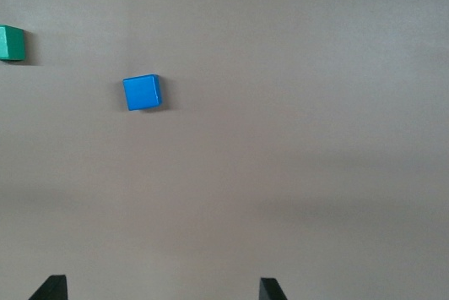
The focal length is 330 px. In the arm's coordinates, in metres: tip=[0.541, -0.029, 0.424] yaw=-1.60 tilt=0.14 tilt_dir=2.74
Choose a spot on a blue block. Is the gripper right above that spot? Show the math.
Blue block: at (142, 89)
Spot straight below the gripper: (192, 141)
Gap right in the image ≈ -0.076 m
Gap up in the image ≈ 0.091 m
Image right, in the arm's axes = (cos(yaw), sin(yaw)) = (cos(-1.60), sin(-1.60)) = (-0.029, -1.000)
Image up, in the arm's axes = (-sin(yaw), cos(yaw)) = (1.000, -0.029)
Move = gap right × image right + gap up × image up = -0.076 × (-0.029, -1.000) + 0.091 × (1.000, -0.029) = (0.093, 0.073) m
Goal = tip + move = (0.541, -0.029) + (0.093, 0.073) = (0.634, 0.044) m
Length of the move = √(0.093² + 0.073²) = 0.118 m
Lined up (within 0.02 m)? 0.118 ≥ 0.02, so no
